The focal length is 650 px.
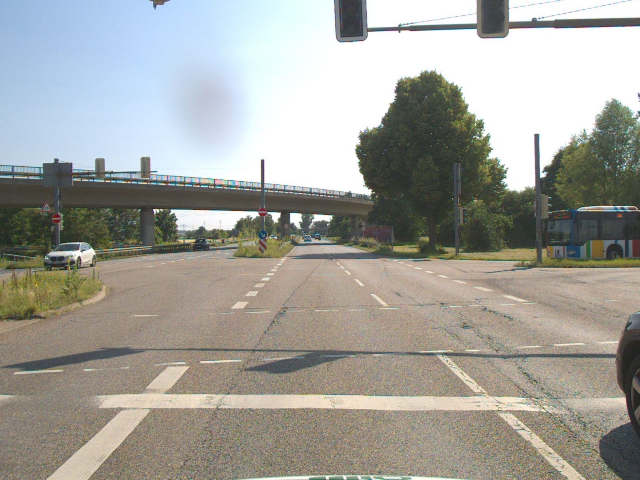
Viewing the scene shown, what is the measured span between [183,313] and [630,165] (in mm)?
44179

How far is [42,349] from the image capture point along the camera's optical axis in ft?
28.4

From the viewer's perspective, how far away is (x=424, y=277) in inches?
955

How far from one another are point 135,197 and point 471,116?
3749cm

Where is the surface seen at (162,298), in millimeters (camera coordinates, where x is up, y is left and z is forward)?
(-1359, 3836, 15764)

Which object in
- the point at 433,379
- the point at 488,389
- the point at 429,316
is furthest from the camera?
the point at 429,316

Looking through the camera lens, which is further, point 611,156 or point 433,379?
point 611,156

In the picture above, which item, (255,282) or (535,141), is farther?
(535,141)

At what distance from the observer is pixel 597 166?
47197 millimetres

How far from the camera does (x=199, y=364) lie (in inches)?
306

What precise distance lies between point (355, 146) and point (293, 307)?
140 ft

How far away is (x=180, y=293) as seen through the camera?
1736 centimetres

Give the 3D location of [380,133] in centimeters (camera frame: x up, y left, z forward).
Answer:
(853, -508, 5389)

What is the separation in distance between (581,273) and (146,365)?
2193 centimetres

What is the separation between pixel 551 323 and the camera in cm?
1138

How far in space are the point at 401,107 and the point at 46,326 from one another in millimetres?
46247

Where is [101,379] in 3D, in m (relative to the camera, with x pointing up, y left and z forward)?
(-1.42, 2.35, 6.97)

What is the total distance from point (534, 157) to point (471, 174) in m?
19.6

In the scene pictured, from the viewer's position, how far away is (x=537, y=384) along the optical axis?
22.3 ft

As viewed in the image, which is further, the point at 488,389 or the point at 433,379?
the point at 433,379

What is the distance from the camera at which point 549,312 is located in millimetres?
12969

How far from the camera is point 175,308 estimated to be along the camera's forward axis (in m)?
13.7

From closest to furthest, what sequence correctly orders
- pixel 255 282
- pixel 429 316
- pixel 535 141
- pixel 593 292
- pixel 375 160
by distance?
pixel 429 316 < pixel 593 292 < pixel 255 282 < pixel 535 141 < pixel 375 160
